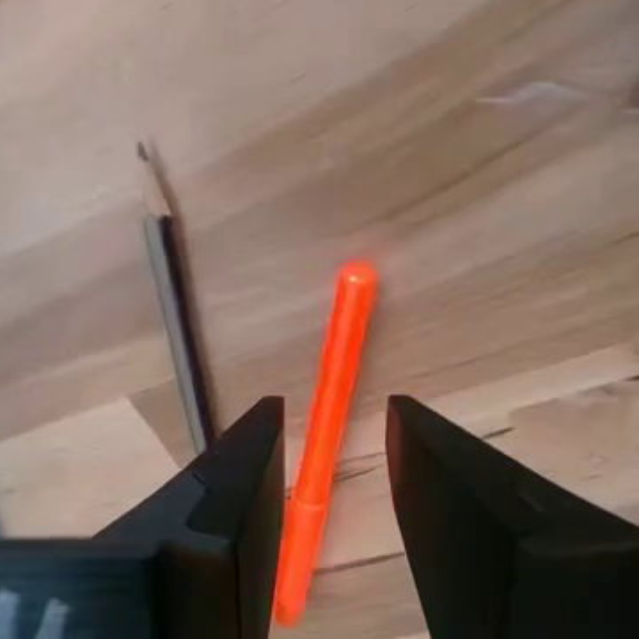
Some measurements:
Q: If the dark grey pencil-like stick at (160, 220) is the target, which direction of camera turn would correct the aim, right or left?
A: Left
Q: Loading items starting from the right side of the image, is the red-orange pen at (306, 513) loaded before or after the dark grey pencil-like stick at (160, 220)?
A: Before
